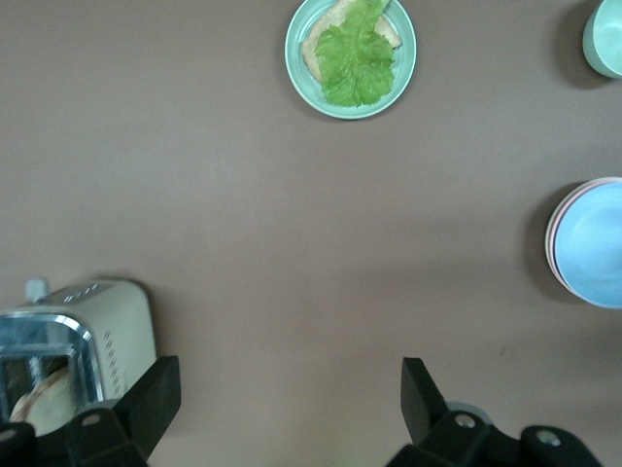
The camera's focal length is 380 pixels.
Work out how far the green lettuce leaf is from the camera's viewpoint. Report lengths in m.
0.558 m.

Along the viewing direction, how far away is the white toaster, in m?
0.488 m.

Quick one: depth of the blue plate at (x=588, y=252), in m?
0.622 m.

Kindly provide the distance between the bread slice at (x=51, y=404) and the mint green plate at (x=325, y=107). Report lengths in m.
0.548 m.

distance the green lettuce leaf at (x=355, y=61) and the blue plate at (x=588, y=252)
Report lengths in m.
0.493 m.

